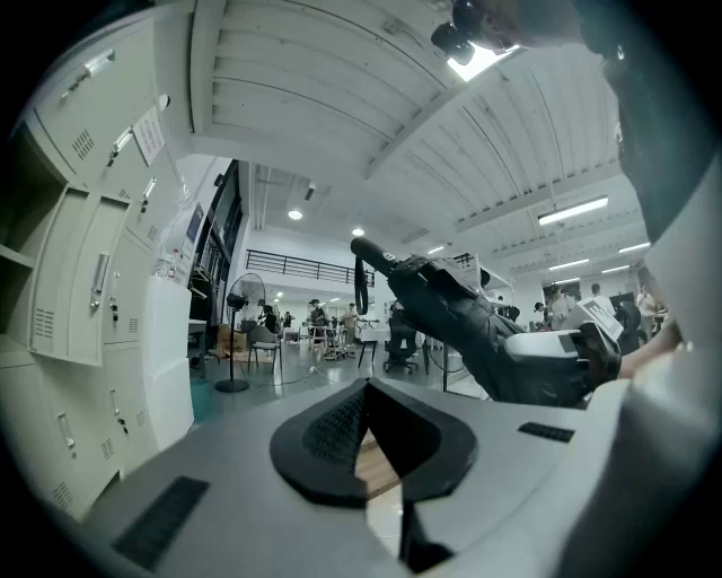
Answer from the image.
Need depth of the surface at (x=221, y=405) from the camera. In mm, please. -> Maybe 1116 mm.
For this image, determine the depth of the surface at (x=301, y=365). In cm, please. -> The camera is 286.2 cm from the surface at (x=301, y=365).
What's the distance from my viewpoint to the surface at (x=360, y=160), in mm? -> Maybe 1667 mm.
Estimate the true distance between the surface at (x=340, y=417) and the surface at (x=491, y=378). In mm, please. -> Around 157 mm.
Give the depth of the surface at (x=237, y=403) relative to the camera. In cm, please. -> Estimated at 124.4 cm.
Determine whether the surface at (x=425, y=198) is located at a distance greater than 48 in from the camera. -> Yes.
